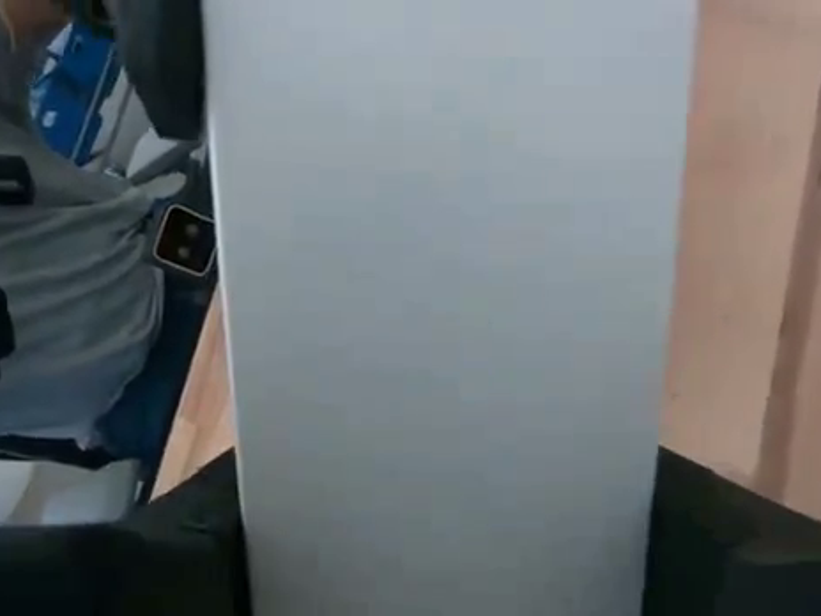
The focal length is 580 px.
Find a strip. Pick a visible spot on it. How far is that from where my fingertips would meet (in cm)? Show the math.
Where the fingertips would meet: pixel (434, 419), depth ≈ 10.9 cm
Strip: pixel (446, 445), depth ≈ 6.4 cm
Ahead = object depth − fingertip depth = 6.4 − 10.9 = -4.5 cm
Right of the fingertips ≈ -0.3 cm
Down from the fingertips ≈ -0.5 cm
Distance = √(ahead² + right² + down²) = √((-4.5)² + (-0.3)² + (-0.5)²) = 4.5 cm
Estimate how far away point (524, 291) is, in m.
0.06
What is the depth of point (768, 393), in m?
0.17
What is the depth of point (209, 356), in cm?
41.7
